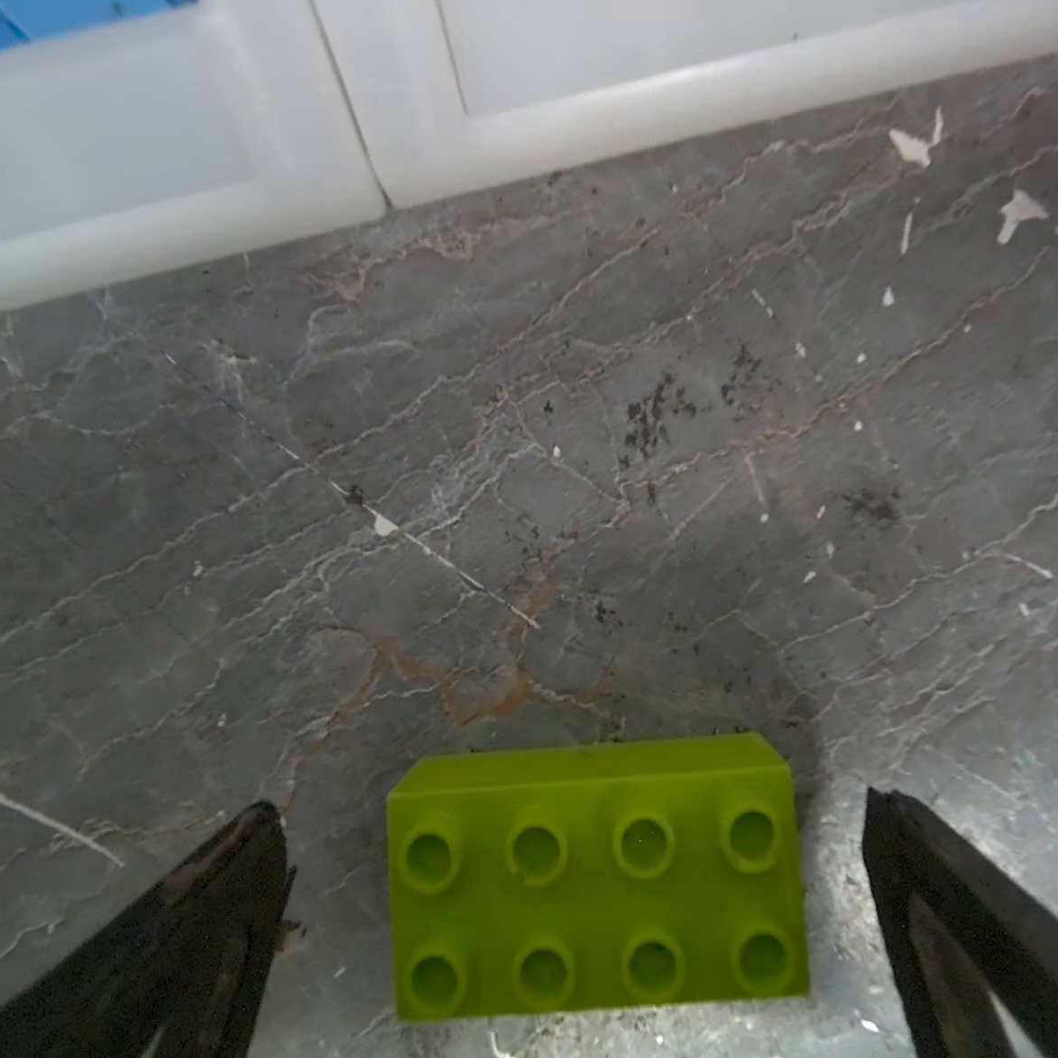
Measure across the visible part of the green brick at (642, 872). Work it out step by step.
Actual size: about 6.4 cm
Endpoints: (390, 889), (799, 862)
Size in pixels = sqrt((799 - 390)^2 + (889 - 862)^2) = 410 px
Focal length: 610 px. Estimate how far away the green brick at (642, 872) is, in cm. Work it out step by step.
Depth = focal length * actual size / size in pixels = 610 * 6.4 / 410 = 9.5 cm
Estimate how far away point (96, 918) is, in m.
0.113
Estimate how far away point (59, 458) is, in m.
0.121
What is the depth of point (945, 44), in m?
0.092
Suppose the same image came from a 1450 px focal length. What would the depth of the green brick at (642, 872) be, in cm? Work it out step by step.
Depth = focal length * actual size / size in pixels = 1450 * 6.4 / 410 = 22.6 cm
